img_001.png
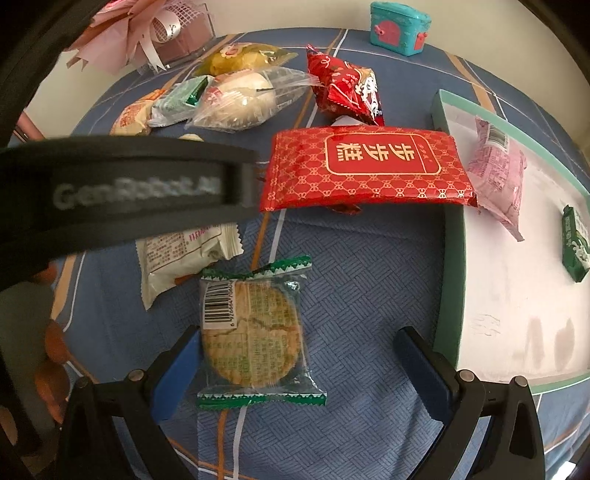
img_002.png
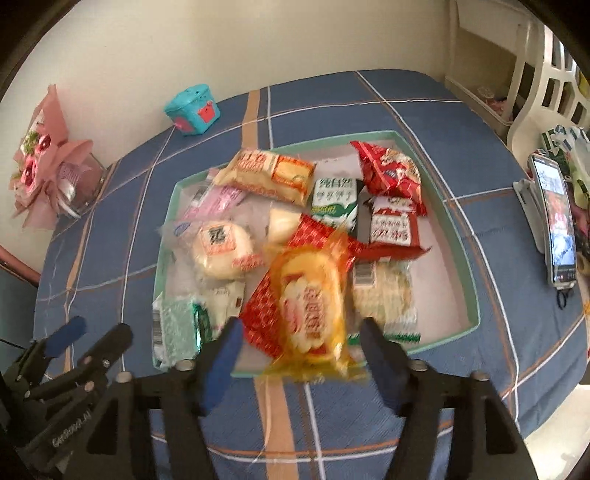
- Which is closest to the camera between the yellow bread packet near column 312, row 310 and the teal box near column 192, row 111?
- The yellow bread packet.
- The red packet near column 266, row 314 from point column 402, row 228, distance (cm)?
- ~12.9 cm.
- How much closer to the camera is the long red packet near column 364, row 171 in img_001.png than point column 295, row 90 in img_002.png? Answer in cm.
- 25.6 cm.
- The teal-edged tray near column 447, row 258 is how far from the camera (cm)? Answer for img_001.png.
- ~11.2 cm.
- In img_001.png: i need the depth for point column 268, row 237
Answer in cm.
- ~13.2 cm.
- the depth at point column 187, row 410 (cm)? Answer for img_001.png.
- ~10.2 cm.
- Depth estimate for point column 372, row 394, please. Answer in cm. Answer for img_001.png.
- ~10.0 cm.
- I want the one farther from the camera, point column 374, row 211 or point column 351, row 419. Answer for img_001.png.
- Point column 374, row 211.
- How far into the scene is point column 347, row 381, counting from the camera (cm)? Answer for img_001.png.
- ~10.4 cm.
